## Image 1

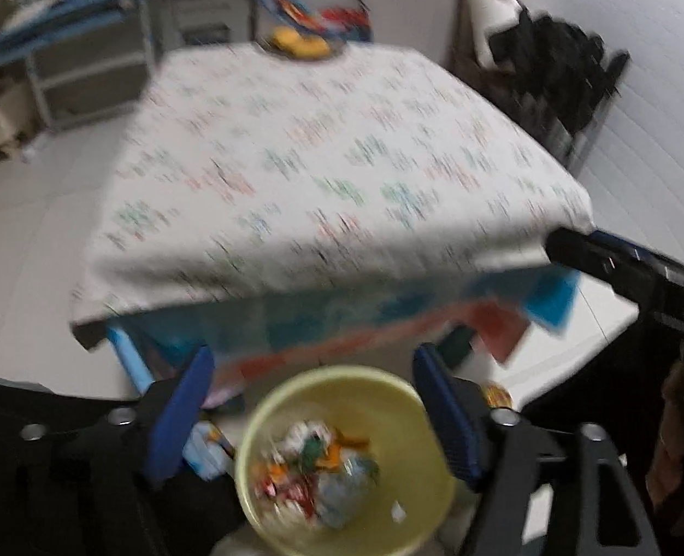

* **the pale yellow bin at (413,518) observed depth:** 29.5 cm
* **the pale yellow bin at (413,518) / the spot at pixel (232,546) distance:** 28.3 cm
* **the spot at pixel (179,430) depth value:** 7.9 cm
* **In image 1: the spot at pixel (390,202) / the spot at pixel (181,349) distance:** 22.1 cm
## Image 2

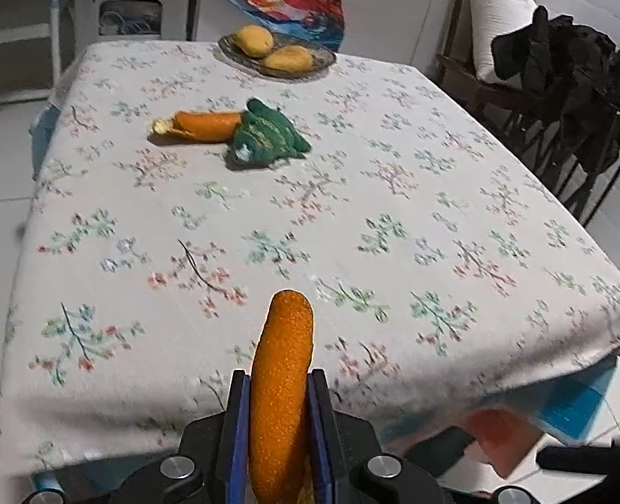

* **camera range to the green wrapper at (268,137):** 32.5 cm
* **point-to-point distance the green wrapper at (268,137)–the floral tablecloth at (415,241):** 13.6 cm
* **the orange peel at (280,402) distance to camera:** 10.3 cm
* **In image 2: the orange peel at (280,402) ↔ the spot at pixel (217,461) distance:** 2.9 cm
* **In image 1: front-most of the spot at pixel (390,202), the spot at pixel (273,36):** The spot at pixel (390,202)
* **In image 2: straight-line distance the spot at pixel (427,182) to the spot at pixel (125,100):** 29.6 cm
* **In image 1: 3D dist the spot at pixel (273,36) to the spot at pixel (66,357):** 76.5 cm
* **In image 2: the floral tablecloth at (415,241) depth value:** 30.8 cm
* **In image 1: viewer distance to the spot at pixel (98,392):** 50.3 cm
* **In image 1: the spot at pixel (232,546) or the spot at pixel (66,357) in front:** The spot at pixel (232,546)
